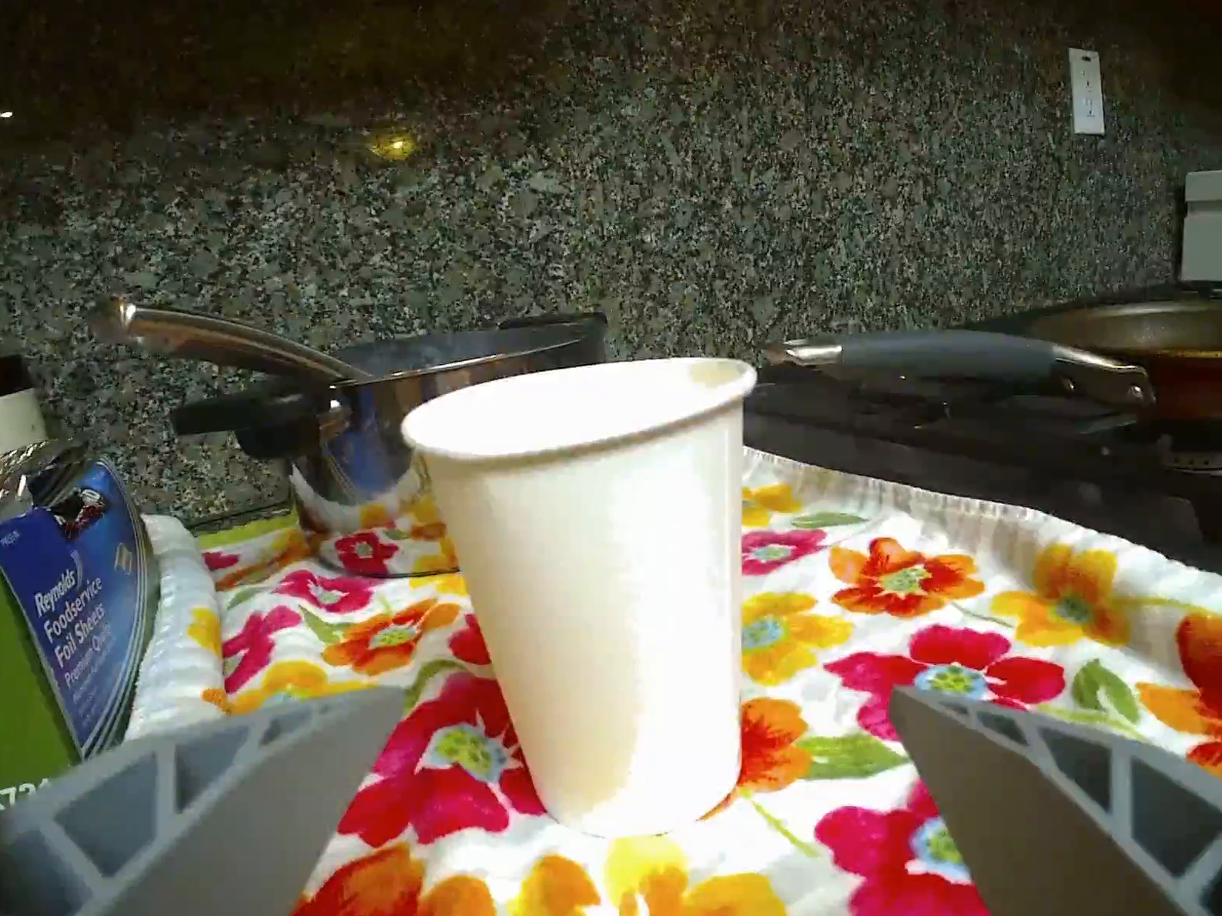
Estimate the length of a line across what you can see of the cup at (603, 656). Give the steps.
True size ≈ 12.5 cm
Opposite edges: (575, 368), (621, 835)
Apparent size = √((621 − 575)² + (835 − 368)²) = 469 px
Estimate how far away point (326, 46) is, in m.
0.522
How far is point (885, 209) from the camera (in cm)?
79.5
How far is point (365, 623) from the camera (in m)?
0.326
